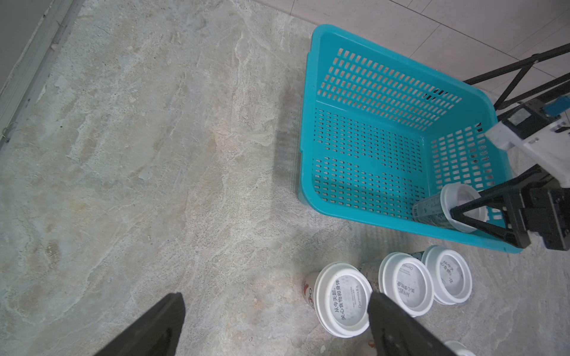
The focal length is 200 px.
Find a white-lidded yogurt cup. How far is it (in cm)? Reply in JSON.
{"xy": [337, 289], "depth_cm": 22.6}
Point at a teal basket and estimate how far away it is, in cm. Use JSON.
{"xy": [396, 122], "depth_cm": 40.3}
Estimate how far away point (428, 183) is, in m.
0.395
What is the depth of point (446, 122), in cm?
38.6
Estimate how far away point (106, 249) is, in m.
0.232
